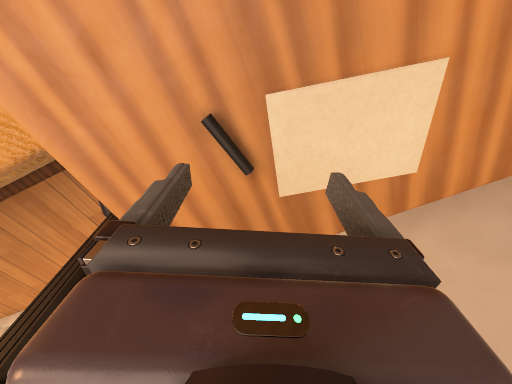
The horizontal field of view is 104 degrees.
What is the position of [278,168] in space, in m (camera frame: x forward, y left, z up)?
(0.275, -0.031, 0.032)

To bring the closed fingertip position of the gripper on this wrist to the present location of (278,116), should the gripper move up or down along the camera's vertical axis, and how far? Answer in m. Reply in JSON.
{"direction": "up", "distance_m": 0.078}

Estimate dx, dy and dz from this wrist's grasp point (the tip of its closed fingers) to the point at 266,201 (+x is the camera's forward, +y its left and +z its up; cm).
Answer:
(14.2, -1.3, -2.5)

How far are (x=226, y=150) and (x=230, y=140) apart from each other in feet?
0.042

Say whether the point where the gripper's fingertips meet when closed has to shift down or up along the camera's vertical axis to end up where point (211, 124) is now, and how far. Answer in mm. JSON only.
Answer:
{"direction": "up", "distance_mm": 65}

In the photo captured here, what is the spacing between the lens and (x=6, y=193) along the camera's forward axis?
88.7 cm

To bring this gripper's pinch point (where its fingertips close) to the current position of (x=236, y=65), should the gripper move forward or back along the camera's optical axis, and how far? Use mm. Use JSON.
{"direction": "forward", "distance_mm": 47}

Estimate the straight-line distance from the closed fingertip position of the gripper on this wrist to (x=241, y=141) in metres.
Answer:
0.107

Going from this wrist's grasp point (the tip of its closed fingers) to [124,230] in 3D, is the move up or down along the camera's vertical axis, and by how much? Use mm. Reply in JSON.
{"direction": "down", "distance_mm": 25}

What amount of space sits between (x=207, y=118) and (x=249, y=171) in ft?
0.262

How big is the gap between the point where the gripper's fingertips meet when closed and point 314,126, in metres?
0.128

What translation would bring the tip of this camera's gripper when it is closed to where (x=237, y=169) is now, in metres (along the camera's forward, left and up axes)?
(0.111, 0.028, 0.020)

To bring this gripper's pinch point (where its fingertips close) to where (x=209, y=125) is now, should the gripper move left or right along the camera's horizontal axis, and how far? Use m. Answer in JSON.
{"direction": "left", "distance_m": 0.055}

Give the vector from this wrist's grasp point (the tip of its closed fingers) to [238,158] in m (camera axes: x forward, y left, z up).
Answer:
(0.086, 0.025, 0.031)

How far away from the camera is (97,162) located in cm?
25.7

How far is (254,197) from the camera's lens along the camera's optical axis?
300mm

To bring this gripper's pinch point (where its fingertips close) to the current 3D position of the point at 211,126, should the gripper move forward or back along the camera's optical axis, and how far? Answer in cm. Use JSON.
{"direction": "forward", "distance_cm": 6.3}

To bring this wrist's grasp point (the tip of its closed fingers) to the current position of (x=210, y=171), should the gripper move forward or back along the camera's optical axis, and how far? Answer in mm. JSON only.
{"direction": "forward", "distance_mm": 110}

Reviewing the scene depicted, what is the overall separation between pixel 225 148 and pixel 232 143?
0.034 feet

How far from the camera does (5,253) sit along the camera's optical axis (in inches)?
53.74
